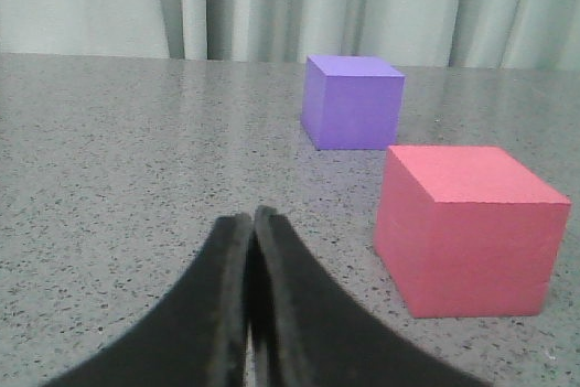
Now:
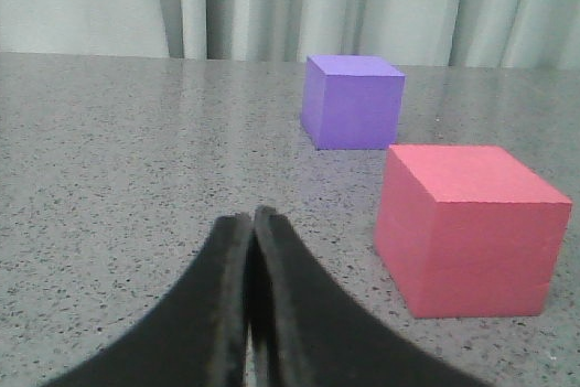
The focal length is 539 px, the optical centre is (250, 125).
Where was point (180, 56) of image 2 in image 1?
[180, 57]
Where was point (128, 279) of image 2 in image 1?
[129, 279]
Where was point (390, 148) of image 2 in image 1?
[390, 148]
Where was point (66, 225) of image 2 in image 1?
[67, 225]
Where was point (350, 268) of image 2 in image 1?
[349, 268]
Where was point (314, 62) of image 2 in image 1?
[314, 62]
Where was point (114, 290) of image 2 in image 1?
[115, 290]
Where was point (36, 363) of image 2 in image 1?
[38, 362]
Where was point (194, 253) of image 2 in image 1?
[195, 253]
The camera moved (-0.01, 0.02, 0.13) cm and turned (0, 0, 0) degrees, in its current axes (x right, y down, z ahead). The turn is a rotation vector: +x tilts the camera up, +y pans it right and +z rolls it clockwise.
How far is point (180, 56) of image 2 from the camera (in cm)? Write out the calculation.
In image 1: (180, 57)
Lens distortion: small
With the camera's turn undone = (180, 57) rotated by (0, 0, 0) degrees = (180, 57)
Disparity in y = 57 - 56 = 1 px, too small to triangulate
Estimated depth: about 67.2 cm
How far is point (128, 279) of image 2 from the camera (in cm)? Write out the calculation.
In image 1: (129, 279)
Lens distortion: small
With the camera's turn undone = (129, 279) rotated by (0, 0, 0) degrees = (129, 279)
Disparity in x = 129 - 128 = 1 px, too small to triangulate
Estimated depth: about 25.4 cm
